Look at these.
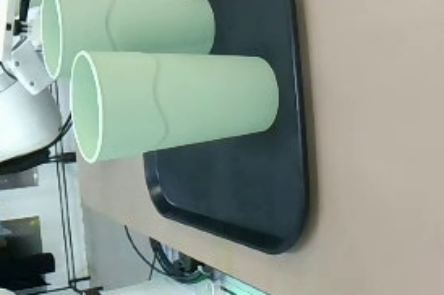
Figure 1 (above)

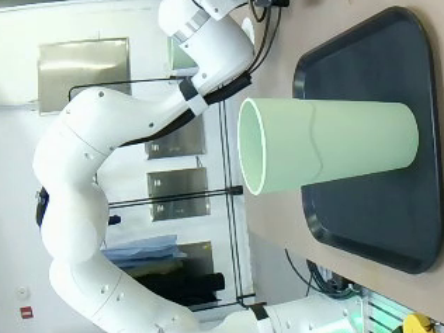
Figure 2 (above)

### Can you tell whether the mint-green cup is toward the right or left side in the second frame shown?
Right

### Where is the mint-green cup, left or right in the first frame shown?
Left

